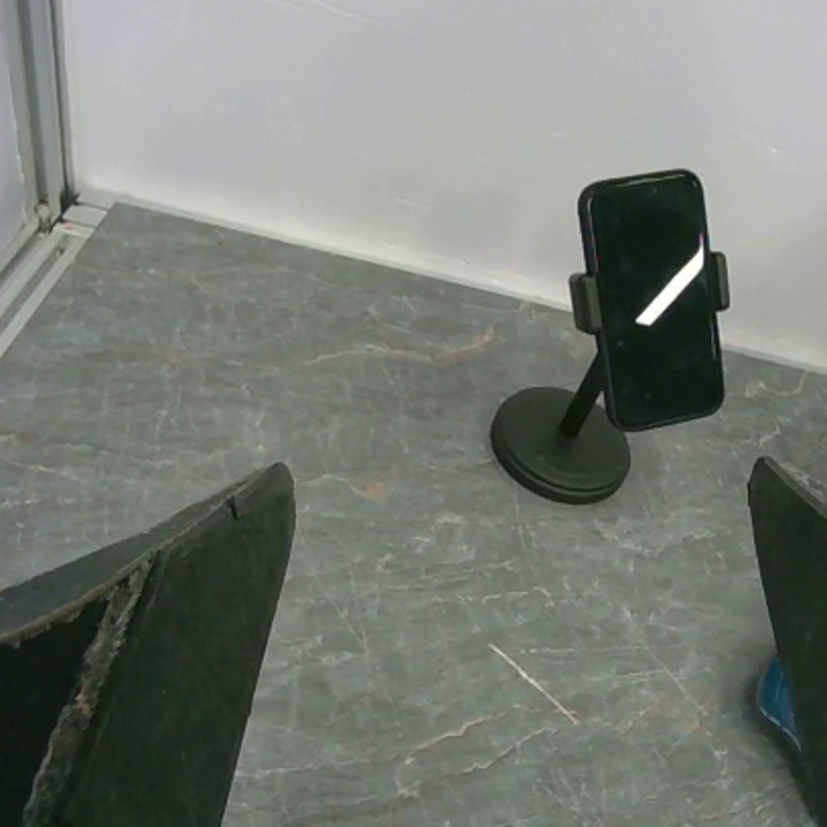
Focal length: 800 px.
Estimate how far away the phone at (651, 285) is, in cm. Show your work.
Physical size ≈ 14.8 cm
Opposite edges: (637, 177), (670, 422)
Size in the image = √((670 - 637)² + (422 - 177)²) = 247 px
Depth = focal length · physical size / size in the image = 800 · 14.8 / 247 = 47.9 cm
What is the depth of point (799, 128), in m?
0.70
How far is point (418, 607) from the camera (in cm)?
49.1
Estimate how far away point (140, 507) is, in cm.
48.2
